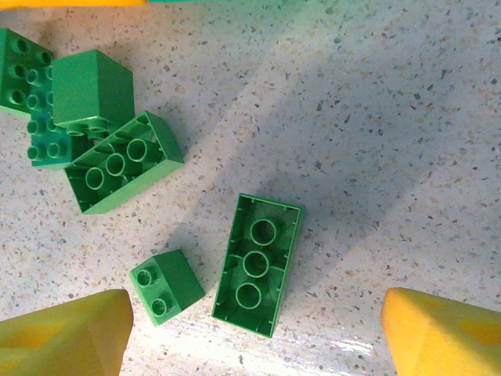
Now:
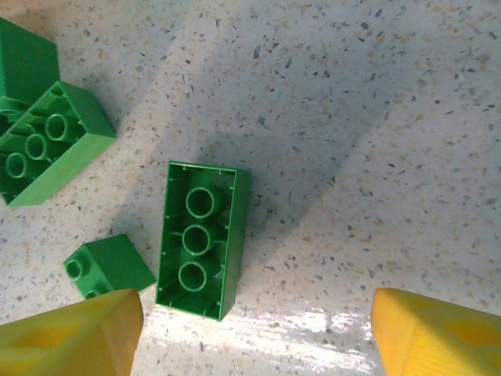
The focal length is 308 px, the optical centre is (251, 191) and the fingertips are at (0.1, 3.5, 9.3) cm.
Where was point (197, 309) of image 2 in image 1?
[249, 326]
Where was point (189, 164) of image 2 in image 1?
[257, 198]
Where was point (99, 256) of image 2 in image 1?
[163, 268]
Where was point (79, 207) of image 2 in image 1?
[139, 219]
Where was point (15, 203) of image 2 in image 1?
[89, 211]
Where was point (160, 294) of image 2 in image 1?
[217, 308]
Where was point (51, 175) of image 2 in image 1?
[124, 190]
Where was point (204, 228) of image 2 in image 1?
[264, 255]
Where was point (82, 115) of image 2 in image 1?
[163, 143]
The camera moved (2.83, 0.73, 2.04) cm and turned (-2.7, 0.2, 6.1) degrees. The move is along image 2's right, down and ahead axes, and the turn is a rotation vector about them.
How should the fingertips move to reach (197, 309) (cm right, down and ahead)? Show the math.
Match in image 1: (249, 326)
Lens distortion: small
Corrected for the turn = (249, 326) rotated by (2.7, -0.2, -6.1) degrees = (261, 309)
Disparity in x = 261 - 197 = 64 px
Pixels from centre = 261 - 251 = 10 px
Depth = (focal length * move right - pixels from centre * move ahead) / disparity = (308 * 2.83 - 10 * 2.04) / 64 = (871.64 - 20.4) / 64 = 851.24 / 64 = 13.3 cm
Right of the camera = (x - centre x) * depth / focal length = (197 - 251) * 13.3 / 308 = -2.3 cm
Down from the camera = (y - centre y) * depth / focal length = (309 - 191) * 13.3 / 308 = 5.1 cm
From the fingertips = (right, down, depth) - fingertips = (-2.3, 5.1, 13.3) - (0.1, 3.5, 9.3) = (-2.4, 1.6, 4.0) cm
Between the fingers? no
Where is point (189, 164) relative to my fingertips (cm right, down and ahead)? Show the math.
Match in image 1: (257, 198)
Lens distortion: small
Corrected for the turn = (257, 198) rotated by (2.7, -0.2, -6.1) degrees = (256, 183)
Disparity in x = 256 - 189 = 67 px
Pixels from centre = 256 - 251 = 5 px
Depth = (focal length * move right - pixels from centre * move ahead) / disparity = (308 * 2.83 - 5 * 2.04) / 67 = (871.64 - 10.2) / 67 = 861.44 / 67 = 12.9 cm
Right of the camera = (x - centre x) * depth / focal length = (189 - 251) * 12.9 / 308 = -2.6 cm
Down from the camera = (y - centre y) * depth / focal length = (164 - 191) * 12.9 / 308 = -1.1 cm
From the fingertips = (right, down, depth) - fingertips = (-2.6, -1.1, 12.9) - (0.1, 3.5, 9.3) = (-2.7, -4.6, 3.6) cm
Between the fingers? no
